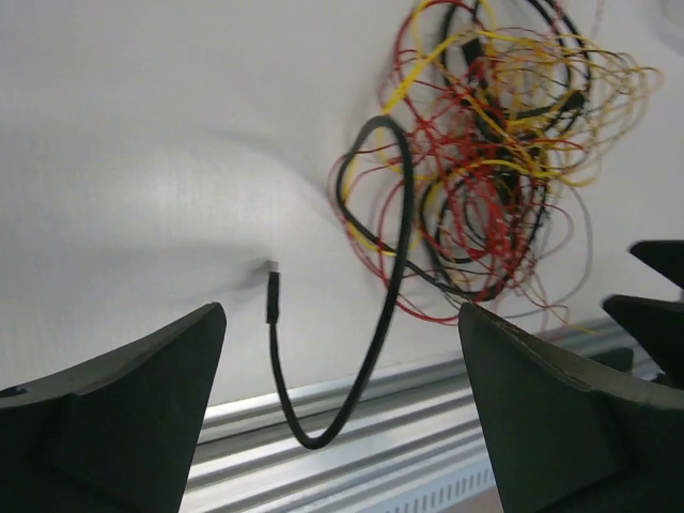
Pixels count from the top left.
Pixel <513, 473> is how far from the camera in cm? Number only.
10.2
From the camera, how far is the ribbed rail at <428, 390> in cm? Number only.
39.5
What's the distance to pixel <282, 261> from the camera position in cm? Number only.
30.2
